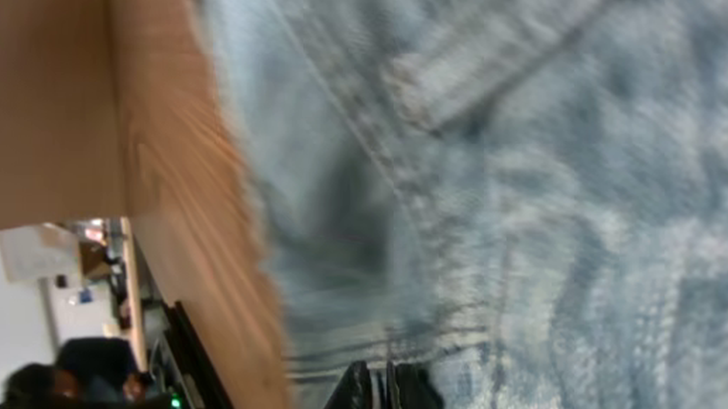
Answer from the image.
pixel <481, 318> range from camera - 12.9 cm
closest to lens, pixel <573, 112> or pixel <13, 243> - Pixel <573, 112>
viewer distance to pixel <649, 202> - 8.7 cm
camera depth of pixel <572, 279> - 10.4 cm
camera-to-pixel <47, 264> distance - 214.3 cm
pixel <572, 279>–pixel <473, 17> distance - 7.0 cm
pixel <473, 17> distance to camera - 11.7 cm
